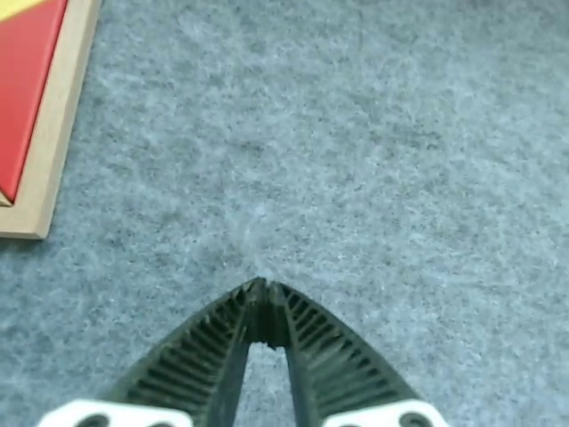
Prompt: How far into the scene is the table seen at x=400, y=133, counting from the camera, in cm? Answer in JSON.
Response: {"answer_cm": 18.5}

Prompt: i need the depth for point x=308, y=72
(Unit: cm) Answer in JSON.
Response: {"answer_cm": 18.7}

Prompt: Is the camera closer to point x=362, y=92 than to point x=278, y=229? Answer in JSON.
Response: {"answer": false}

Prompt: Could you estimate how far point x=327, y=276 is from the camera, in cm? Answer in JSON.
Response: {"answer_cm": 15.9}

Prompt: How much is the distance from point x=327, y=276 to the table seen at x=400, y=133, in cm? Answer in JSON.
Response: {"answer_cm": 7.6}

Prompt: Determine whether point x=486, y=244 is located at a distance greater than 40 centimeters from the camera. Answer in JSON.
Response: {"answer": false}

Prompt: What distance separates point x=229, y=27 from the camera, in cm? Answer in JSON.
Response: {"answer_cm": 18.9}

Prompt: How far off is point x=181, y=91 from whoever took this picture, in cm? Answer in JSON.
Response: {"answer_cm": 17.5}

